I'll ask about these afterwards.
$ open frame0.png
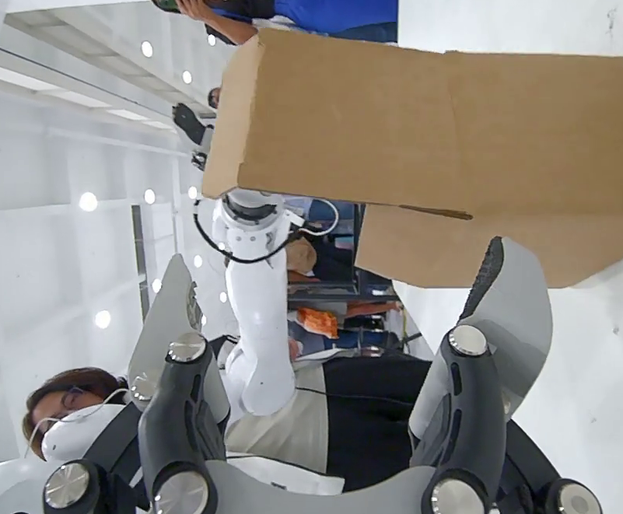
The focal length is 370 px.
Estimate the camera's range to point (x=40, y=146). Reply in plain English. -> Close to 150.9 in.
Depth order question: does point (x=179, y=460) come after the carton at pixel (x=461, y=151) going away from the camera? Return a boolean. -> false
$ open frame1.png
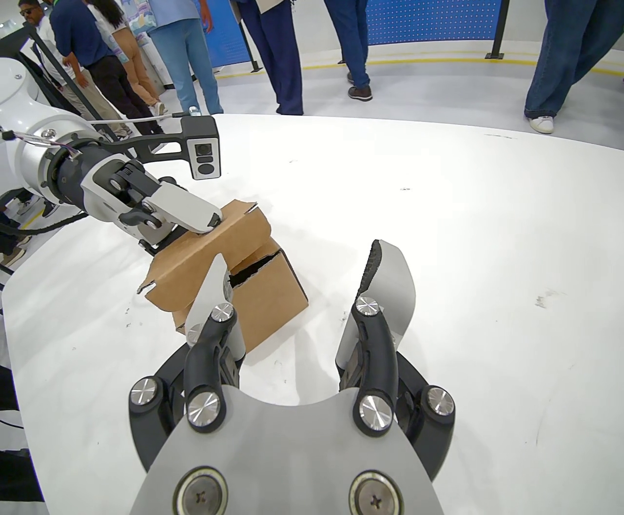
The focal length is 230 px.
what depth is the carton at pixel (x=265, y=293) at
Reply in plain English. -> I'd estimate 6.9 in.
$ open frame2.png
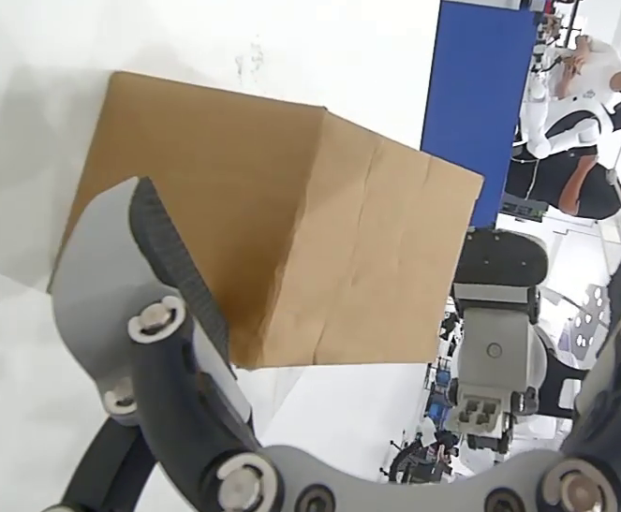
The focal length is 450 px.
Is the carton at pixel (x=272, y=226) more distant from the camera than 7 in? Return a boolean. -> false
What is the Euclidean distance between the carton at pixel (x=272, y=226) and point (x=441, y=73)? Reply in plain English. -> Estimated: 42.3 in.
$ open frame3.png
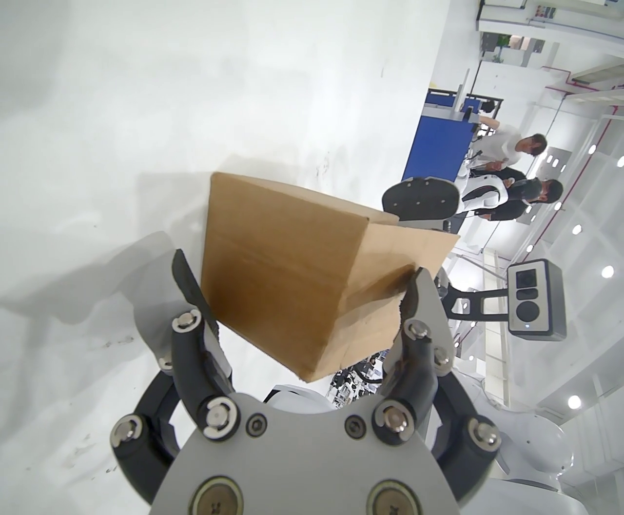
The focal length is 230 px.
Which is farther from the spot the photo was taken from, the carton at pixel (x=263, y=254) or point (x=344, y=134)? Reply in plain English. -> Point (x=344, y=134), by depth.
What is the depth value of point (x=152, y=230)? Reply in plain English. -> It's about 3.9 in away.
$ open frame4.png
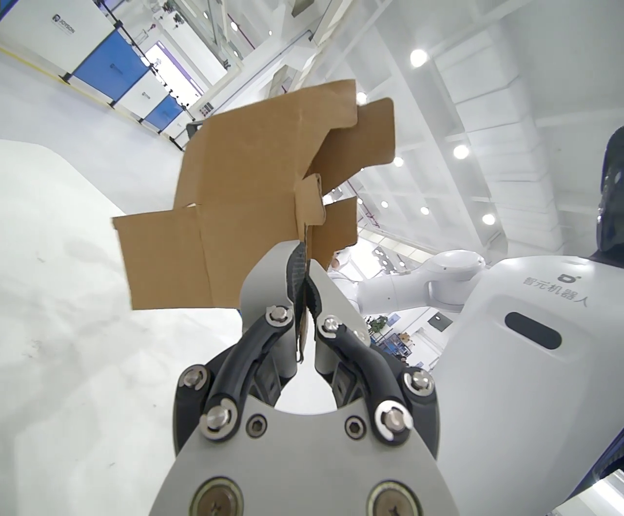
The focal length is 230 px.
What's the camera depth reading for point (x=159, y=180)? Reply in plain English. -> 132.7 in or so.
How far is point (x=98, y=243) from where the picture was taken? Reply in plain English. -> Point (x=98, y=243) sits about 15.6 in away.
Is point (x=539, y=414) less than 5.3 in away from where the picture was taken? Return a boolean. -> false
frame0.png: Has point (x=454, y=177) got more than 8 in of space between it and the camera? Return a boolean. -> false
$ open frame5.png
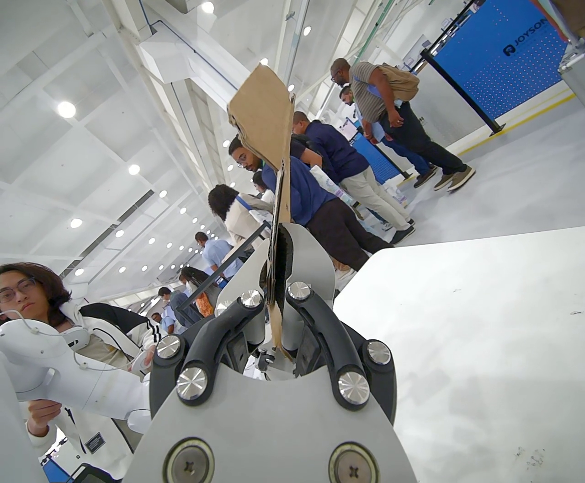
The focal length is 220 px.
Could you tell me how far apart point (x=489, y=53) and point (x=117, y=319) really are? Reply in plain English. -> The distance is about 138.7 in.
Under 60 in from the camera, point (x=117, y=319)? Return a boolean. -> true
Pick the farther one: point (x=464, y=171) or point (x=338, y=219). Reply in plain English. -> The more distant is point (x=464, y=171).
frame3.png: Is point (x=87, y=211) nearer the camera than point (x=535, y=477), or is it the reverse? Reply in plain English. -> Point (x=87, y=211).
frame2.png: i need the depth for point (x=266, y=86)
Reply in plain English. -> Maybe 9.7 in.
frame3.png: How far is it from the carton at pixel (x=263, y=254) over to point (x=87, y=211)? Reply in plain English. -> Looks like 2.5 in.
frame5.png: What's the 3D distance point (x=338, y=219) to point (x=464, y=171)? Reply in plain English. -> I get 66.6 in.
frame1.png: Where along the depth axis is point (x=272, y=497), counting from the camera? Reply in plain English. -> Depth: 1.7 in.
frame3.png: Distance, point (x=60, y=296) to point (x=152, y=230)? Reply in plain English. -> They're about 1.6 in apart.
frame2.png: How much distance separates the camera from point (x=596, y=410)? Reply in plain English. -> 2.8 in.
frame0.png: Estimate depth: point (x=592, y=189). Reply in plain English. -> I'd say 4.8 in.
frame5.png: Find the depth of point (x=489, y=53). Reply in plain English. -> Maybe 73.1 in.
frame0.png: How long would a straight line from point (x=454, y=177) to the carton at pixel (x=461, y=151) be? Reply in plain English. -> About 0.5 in, straight-line.
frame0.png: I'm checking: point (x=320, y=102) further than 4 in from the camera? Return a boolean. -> true
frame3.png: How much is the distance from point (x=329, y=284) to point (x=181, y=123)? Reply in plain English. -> About 3.5 in.
